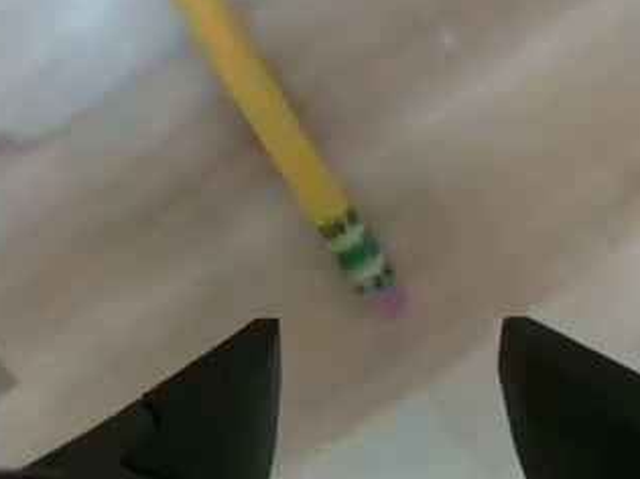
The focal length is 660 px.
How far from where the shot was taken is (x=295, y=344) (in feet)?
0.406

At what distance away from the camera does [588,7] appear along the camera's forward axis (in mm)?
118

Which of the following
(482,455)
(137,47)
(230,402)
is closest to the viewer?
(230,402)

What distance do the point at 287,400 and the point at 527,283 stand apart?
0.051 m

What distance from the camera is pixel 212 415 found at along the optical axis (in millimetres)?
72

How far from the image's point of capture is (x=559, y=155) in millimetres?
123

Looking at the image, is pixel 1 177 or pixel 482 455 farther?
pixel 482 455

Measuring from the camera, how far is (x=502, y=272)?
0.413 ft

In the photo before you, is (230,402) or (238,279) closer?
(230,402)

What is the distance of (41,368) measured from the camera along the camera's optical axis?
11.9cm

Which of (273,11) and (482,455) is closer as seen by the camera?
(273,11)

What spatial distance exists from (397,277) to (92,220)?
56 millimetres

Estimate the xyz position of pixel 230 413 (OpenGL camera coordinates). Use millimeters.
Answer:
(-10, -19, -74)

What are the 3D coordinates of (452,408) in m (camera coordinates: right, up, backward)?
(0.026, -0.034, -0.130)

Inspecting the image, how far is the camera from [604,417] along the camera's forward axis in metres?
0.072

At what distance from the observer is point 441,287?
0.410ft

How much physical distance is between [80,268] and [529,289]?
84 millimetres

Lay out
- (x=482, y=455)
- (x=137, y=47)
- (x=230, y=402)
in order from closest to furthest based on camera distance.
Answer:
(x=230, y=402), (x=137, y=47), (x=482, y=455)

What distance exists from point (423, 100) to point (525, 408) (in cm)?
5.6

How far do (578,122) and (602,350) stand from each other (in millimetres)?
46

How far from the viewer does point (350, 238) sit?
120 mm

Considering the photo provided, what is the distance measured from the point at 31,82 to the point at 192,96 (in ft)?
0.086

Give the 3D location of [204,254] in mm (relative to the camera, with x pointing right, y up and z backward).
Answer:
(-21, -3, -119)
